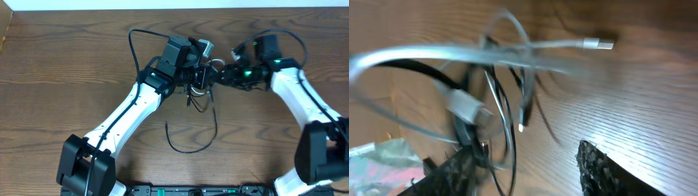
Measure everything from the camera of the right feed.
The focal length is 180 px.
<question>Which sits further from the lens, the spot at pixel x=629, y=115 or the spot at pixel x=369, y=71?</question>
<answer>the spot at pixel x=369, y=71</answer>
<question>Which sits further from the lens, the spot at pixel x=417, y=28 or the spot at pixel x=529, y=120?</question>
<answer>the spot at pixel x=417, y=28</answer>
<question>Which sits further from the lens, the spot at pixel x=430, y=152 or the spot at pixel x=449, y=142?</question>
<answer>the spot at pixel x=430, y=152</answer>
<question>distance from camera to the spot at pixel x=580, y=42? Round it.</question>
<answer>approximately 18 centimeters</answer>
